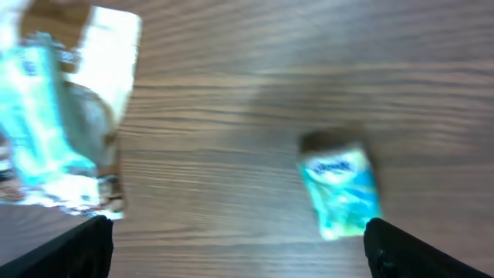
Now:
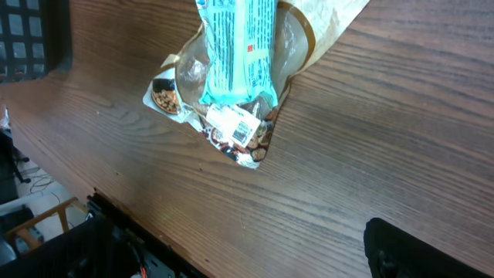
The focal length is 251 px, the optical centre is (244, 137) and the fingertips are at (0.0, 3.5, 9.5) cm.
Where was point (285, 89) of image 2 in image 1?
[107, 147]
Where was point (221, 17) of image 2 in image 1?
[10, 112]
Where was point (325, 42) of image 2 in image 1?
[117, 100]
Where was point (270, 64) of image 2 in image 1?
[68, 137]
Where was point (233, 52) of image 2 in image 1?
[34, 137]
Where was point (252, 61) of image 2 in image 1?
[50, 140]
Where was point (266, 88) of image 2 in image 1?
[73, 157]
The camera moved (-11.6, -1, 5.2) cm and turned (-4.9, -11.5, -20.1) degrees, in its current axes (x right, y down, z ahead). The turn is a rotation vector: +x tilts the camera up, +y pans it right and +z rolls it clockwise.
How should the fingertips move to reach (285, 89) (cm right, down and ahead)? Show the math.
Same point in image 1: (107, 147)
Lens distortion: small
Corrected for the turn = (107, 147) rotated by (4.9, 11.5, 20.1) degrees = (173, 90)
Disparity in x = 173 - 285 = -112 px
Pixels from centre = 173 - 244 = -71 px
Depth = (focal length * move right - pixels from centre * move ahead) / disparity = (251 * (-11.6) - (-71) * 5.2) / (-112) = (-2911.6 - (-369.2)) / (-112) = -2542.4 / (-112) = 22.7 cm
Right of the camera = (x - centre x) * depth / focal length = (285 - 244) * 22.7 / 251 = 3.7 cm
Down from the camera = (y - centre y) * depth / focal length = (89 - 137) * 22.7 / 251 = -4.3 cm
Offset = (right, down, depth) - fingertips = (3.7, -4.3, 22.7) - (0.0, 3.5, 9.5) = (3.7, -7.8, 13.2) cm
Would the fingertips close on that exact spot? no
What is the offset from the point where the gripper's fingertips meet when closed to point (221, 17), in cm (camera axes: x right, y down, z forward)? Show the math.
Same point in image 1: (10, 112)
Lens distortion: small
Corrected for the turn = (10, 112) rotated by (4.9, 11.5, 20.1) degrees = (108, 33)
Disparity in x = 108 - 221 = -113 px
Pixels from centre = 108 - 244 = -136 px
Depth = (focal length * move right - pixels from centre * move ahead) / disparity = (251 * (-11.6) - (-136) * 5.2) / (-113) = (-2911.6 - (-707.2)) / (-113) = -2204.4 / (-113) = 19.5 cm
Right of the camera = (x - centre x) * depth / focal length = (221 - 244) * 19.5 / 251 = -1.8 cm
Down from the camera = (y - centre y) * depth / focal length = (17 - 137) * 19.5 / 251 = -9.3 cm
Offset = (right, down, depth) - fingertips = (-1.8, -9.3, 19.5) - (0.0, 3.5, 9.5) = (-1.8, -12.8, 10.0) cm
Would the fingertips close on that exact spot? no
